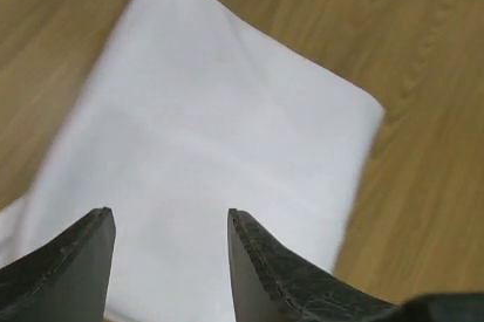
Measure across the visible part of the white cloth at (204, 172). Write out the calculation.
Real size ≈ 21.5 cm
Opposite edges: (112, 320), (283, 47)
Size in the image = √((283 − 112)² + (320 − 47)²) = 322 px
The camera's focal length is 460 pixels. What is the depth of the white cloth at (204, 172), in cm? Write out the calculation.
Distance = focal length × real size / size in the image = 460 × 21.5 / 322 = 30.7 cm
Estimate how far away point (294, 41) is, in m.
0.353
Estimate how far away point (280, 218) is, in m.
0.294
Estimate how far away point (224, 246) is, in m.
0.283
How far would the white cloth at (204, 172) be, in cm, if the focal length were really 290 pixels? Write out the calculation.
Distance = focal length × real size / size in the image = 290 × 21.5 / 322 = 19.4 cm
